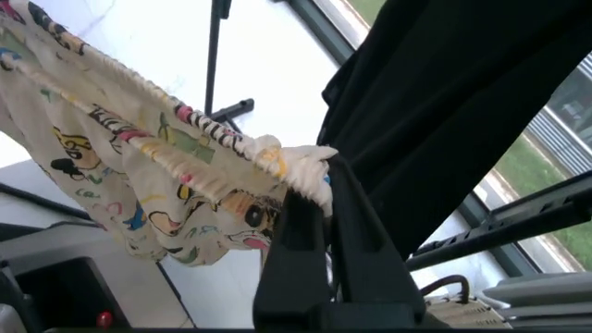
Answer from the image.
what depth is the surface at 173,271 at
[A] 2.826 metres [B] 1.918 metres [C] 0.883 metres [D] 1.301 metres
C
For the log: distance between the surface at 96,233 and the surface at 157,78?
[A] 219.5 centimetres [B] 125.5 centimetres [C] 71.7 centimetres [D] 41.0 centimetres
C
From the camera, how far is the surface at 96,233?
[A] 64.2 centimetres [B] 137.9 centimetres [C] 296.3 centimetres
A
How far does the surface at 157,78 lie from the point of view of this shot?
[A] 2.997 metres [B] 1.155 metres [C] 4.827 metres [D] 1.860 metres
B
